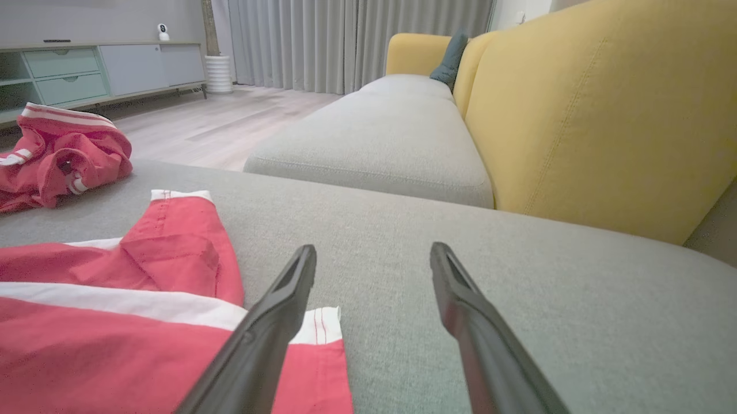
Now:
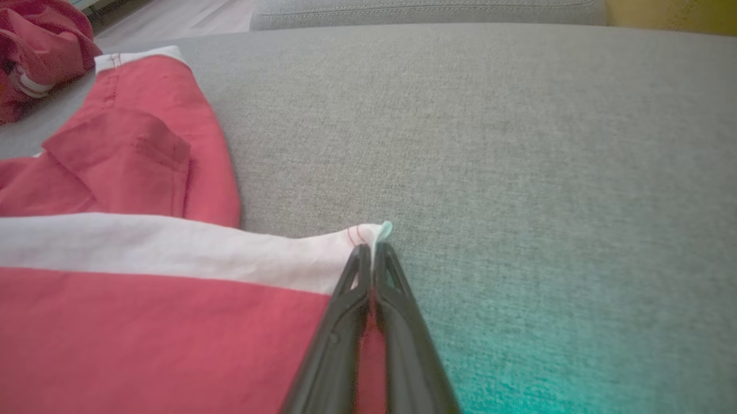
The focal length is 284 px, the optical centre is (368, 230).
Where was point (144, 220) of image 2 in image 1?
[193, 295]
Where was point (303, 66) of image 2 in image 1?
[287, 212]
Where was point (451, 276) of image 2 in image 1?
[353, 341]
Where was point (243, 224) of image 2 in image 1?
[239, 305]
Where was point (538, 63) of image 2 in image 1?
[422, 231]
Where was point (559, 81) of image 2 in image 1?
[431, 243]
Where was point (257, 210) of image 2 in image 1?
[249, 298]
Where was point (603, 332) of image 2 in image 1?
[421, 371]
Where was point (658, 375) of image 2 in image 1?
[443, 391]
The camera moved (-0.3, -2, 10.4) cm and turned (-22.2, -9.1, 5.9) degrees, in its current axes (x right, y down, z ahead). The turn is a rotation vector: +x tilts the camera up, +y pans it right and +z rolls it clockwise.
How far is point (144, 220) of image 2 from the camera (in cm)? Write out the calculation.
In image 1: (193, 295)
Lens distortion: small
Corrected for the turn = (193, 295) rotated by (22.2, 9.1, -5.9) degrees = (255, 197)
Shift in x = 255 - 144 = 111 px
Pixels from centre = 255 - 368 = -113 px
Depth = (focal length × move right - pixels from centre × move ahead) / shift = (284 × (-0.3) - (-113) × 10.4) / 111 = (-85.2 - (-1175.2)) / 111 = 1090 / 111 = 9.8 cm
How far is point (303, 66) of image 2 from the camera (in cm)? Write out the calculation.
In image 1: (287, 212)
Lens distortion: small
Corrected for the turn = (287, 212) rotated by (22.2, 9.1, -5.9) degrees = (321, 102)
Shift in y = 102 - 66 = 36 px
Pixels from centre = 102 - 230 = -128 px
Depth = (focal length × move down - pixels from centre × move ahead) / shift = (284 × (-2) - (-128) × 10.4) / 36 = (-568 - (-1331.2)) / 36 = 763.2 / 36 = 21.2 cm
